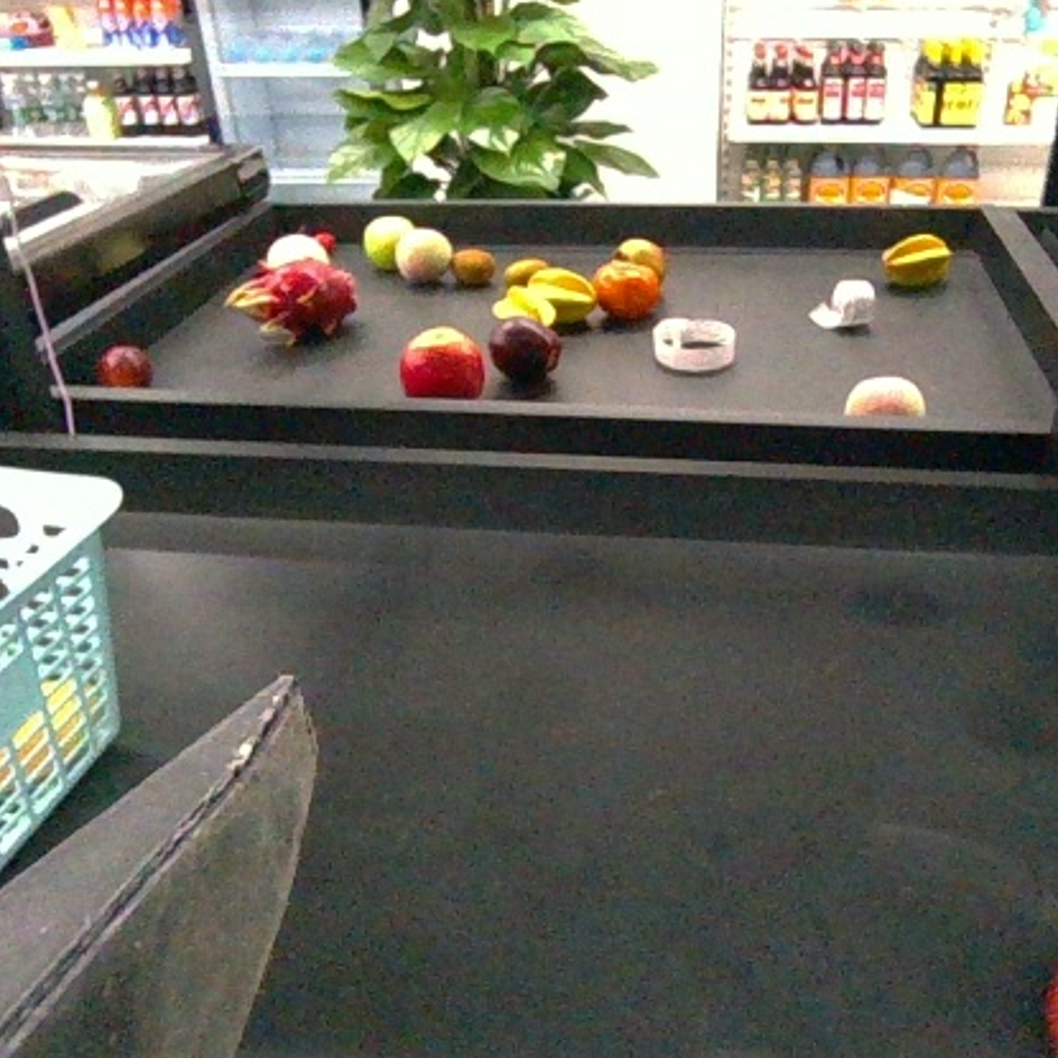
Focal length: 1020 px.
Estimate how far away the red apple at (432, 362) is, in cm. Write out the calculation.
Actual span ≈ 8.6 cm
Opposite edges: (401, 362), (483, 362)
Span in the image = 483 − 401 = 82 px
Depth = focal length × actual span ÷ span in the image = 1020 × 8.6 ÷ 82 = 107.0 cm
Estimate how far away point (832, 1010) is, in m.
0.53
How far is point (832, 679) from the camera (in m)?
0.75
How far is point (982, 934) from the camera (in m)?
0.56
